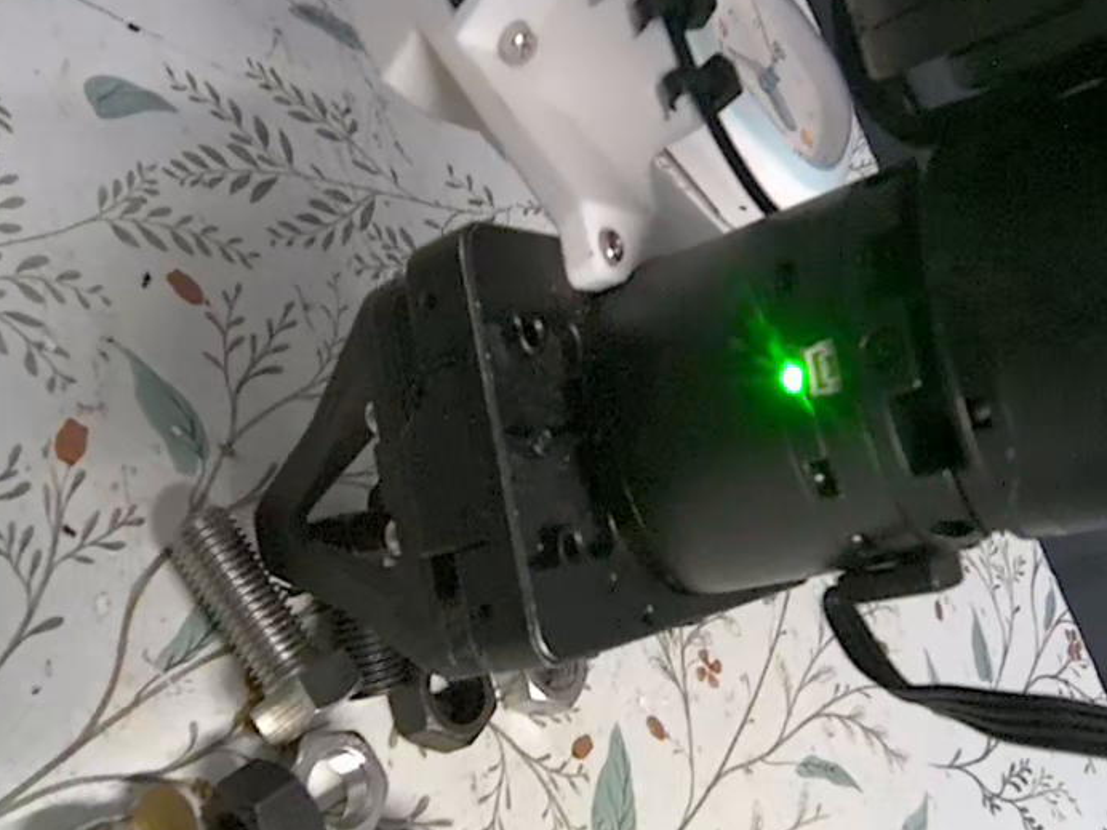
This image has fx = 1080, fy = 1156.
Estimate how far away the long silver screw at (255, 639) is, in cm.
23.5
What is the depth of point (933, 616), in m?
0.44
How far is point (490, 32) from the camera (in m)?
0.20
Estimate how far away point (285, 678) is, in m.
0.24
